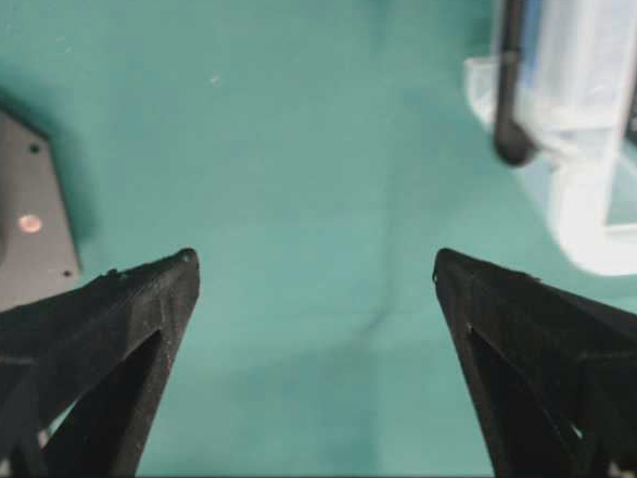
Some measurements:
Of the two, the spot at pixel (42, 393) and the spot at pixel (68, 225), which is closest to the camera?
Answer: the spot at pixel (42, 393)
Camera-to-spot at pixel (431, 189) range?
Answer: 411 mm
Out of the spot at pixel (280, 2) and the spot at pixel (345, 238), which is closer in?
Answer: the spot at pixel (280, 2)
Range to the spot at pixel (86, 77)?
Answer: 364 mm
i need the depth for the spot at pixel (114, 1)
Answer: 346 mm
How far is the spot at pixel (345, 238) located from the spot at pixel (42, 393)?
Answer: 333 mm
